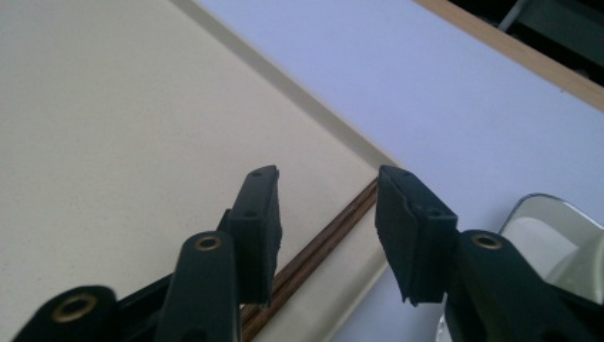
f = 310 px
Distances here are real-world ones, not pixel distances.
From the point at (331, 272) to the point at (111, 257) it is 0.11 m.
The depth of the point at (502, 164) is 0.23 m.
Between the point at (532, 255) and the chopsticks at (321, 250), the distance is 0.14 m.
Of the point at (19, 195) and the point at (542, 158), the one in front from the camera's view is the point at (19, 195).
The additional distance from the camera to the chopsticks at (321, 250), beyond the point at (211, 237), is 0.09 m.
